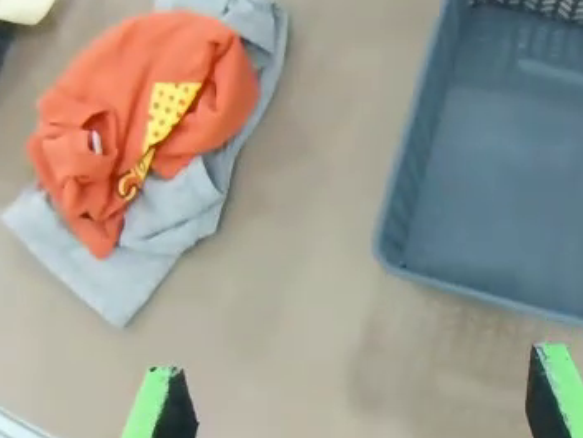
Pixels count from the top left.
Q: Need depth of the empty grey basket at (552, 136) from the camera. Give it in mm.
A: About 507 millimetres from the camera.
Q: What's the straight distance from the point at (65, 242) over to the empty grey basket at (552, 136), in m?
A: The distance is about 0.488 metres.
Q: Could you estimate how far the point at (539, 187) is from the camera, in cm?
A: 50.3 centimetres from the camera.
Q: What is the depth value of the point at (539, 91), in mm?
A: 518 millimetres, roughly.
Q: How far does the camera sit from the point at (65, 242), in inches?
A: I'd estimate 23.2 inches.
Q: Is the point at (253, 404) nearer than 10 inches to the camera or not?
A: No
